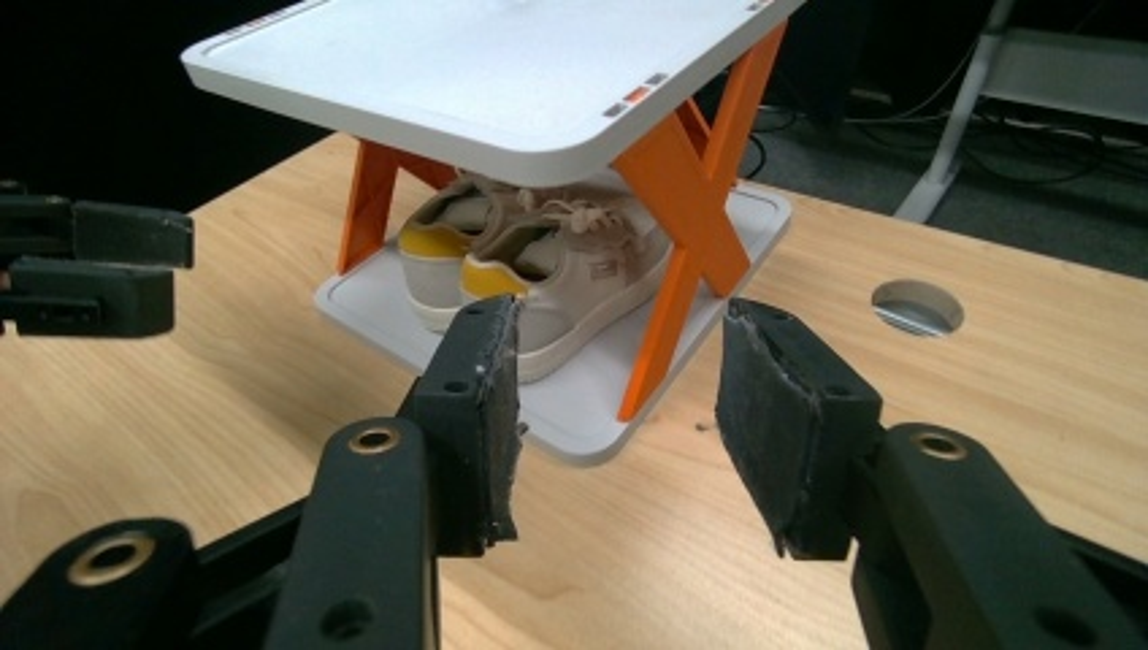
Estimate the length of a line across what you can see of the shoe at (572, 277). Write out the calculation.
Real size ≈ 7.5 cm
Edge pixels: (528, 214), (606, 325)
Apparent size = √((606 − 528)² + (325 − 214)²) = 136 px
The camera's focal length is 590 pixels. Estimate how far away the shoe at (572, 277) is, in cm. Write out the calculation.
Depth = focal length × real size / apparent size = 590 × 7.5 / 136 = 32.5 cm
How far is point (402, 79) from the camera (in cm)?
23.8
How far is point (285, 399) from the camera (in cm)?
34.7
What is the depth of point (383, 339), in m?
0.36
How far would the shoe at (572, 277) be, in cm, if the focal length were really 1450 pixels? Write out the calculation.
Depth = focal length × real size / apparent size = 1450 × 7.5 / 136 = 80.0 cm
